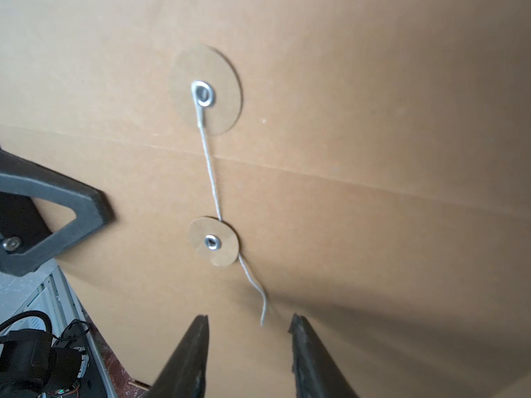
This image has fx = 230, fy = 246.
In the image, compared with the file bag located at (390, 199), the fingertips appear lower.
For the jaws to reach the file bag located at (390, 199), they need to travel 4 centimeters to the right, 6 centimeters up and 0 centimeters back.
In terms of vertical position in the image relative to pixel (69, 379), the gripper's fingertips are further up.
